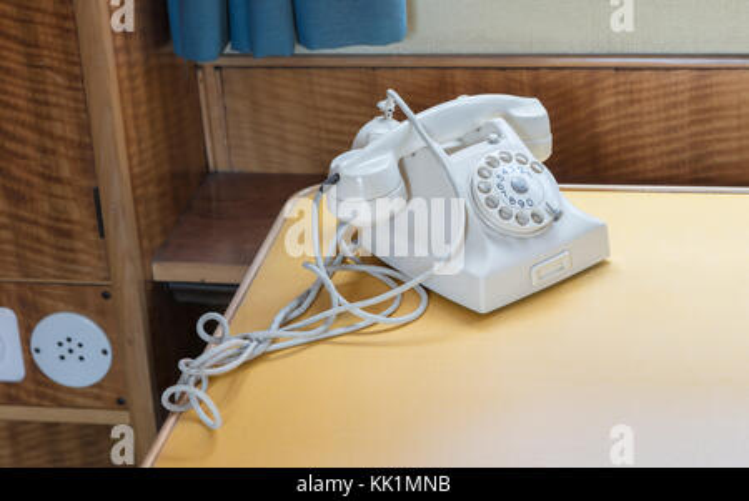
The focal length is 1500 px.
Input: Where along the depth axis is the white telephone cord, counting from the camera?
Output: 157 cm
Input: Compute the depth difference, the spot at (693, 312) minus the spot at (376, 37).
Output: -29 cm
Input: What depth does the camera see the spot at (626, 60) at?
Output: 188 cm
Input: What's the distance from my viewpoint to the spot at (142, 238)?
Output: 182 cm
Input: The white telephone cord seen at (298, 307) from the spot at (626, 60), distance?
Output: 58 cm
